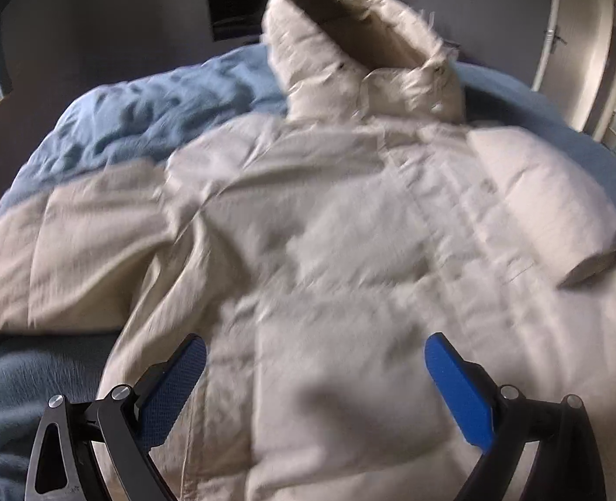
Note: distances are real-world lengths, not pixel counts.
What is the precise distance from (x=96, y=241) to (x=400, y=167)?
29.8 cm

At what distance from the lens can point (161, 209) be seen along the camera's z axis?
0.654 feet

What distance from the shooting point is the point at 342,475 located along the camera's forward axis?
0.307ft

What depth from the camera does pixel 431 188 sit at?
0.806 feet

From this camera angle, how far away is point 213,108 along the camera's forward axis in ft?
1.178

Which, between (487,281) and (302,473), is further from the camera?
(487,281)

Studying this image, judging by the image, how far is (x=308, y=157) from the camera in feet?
0.855

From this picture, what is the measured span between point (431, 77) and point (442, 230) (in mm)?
206

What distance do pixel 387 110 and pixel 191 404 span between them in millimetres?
352

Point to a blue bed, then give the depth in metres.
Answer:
(133, 120), 0.368 metres

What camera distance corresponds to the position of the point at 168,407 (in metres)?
0.071

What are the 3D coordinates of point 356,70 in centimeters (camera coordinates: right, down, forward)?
(5.8, -22.4, 27.5)

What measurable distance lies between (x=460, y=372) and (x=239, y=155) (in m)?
0.263

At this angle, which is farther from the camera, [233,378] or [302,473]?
[233,378]

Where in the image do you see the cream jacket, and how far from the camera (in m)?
(317, 247), 0.204 m

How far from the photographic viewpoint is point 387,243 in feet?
0.676

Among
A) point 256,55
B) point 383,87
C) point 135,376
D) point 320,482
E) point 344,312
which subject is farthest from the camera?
point 256,55

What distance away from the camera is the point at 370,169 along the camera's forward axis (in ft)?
0.865

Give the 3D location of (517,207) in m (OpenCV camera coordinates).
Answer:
(0.226, -0.050, 0.224)
